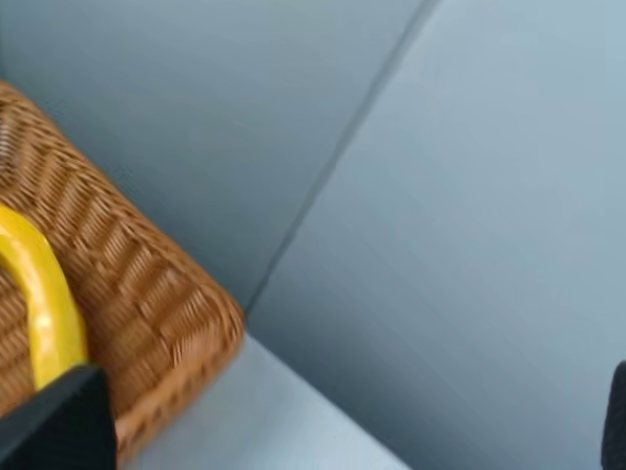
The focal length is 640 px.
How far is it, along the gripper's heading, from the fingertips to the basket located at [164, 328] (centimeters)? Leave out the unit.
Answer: 31.4
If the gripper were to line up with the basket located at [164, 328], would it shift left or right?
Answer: left
